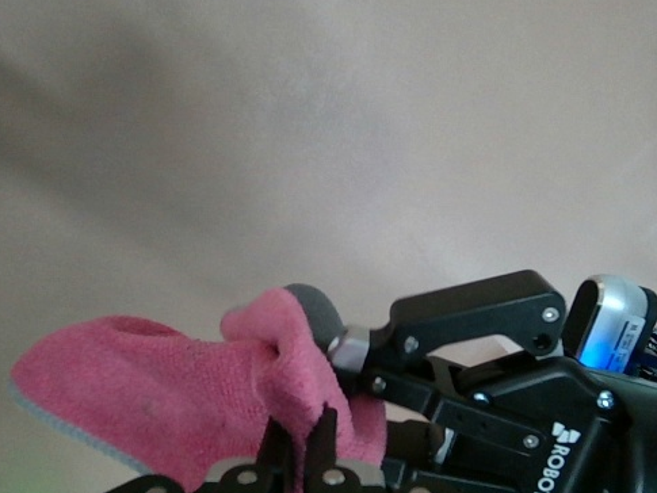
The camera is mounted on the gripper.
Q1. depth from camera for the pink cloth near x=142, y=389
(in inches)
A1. It's roughly 6.8 in from the lens.

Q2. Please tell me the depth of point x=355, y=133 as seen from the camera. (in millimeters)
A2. Point x=355, y=133 sits about 472 mm away.

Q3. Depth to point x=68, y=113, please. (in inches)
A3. Point x=68, y=113 sits about 14.0 in away.

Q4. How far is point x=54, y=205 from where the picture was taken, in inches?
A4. It's about 15.1 in away.

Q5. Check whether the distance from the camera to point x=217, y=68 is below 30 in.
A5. yep

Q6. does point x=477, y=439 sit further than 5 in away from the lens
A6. yep

